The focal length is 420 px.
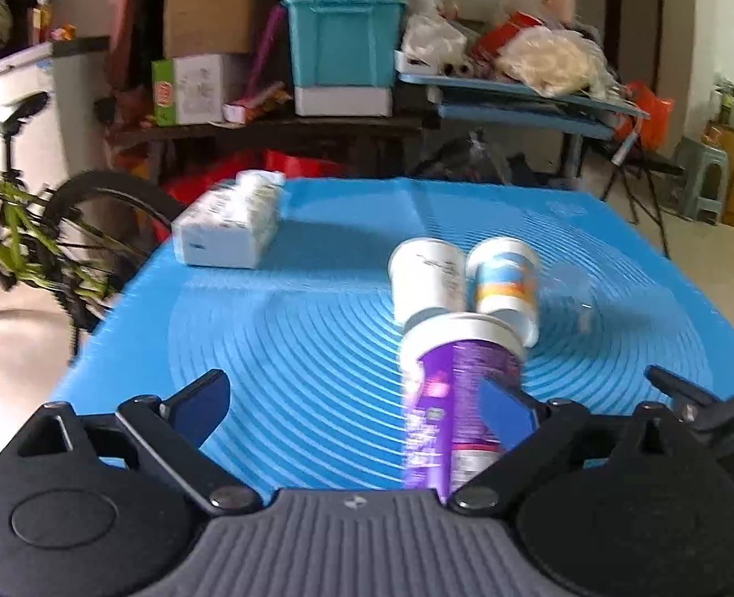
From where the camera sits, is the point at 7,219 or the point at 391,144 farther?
the point at 391,144

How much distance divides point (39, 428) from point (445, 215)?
520 millimetres

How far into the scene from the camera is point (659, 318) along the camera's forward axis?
13.76 inches

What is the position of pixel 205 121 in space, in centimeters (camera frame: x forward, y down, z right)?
(104.2, -49.7, -45.8)

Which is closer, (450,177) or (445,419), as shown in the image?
(445,419)

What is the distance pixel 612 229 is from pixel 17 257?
120.9cm

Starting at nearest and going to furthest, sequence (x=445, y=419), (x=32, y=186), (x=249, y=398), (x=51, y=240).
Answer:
1. (x=445, y=419)
2. (x=249, y=398)
3. (x=51, y=240)
4. (x=32, y=186)

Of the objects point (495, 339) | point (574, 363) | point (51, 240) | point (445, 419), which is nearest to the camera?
point (445, 419)

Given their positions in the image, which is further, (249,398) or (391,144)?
(391,144)

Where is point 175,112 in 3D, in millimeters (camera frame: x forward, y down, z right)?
(1026, -532, -554)

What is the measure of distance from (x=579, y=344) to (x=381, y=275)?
0.645 feet

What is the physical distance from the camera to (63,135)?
0.96 m

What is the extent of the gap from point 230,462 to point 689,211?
256.5 cm

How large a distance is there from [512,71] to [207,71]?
819 mm

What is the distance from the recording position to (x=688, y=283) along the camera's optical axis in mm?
410

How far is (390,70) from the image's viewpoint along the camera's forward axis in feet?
3.23

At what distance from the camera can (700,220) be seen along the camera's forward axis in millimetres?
1839

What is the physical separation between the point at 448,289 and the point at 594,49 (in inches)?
39.71

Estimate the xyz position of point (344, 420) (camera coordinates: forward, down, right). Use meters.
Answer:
(0.258, 0.078, -0.014)

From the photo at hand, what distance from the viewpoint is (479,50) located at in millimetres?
1003

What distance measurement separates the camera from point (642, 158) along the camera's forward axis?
118.4 centimetres

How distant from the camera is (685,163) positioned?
1.82m

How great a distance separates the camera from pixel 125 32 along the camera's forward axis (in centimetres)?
90.1
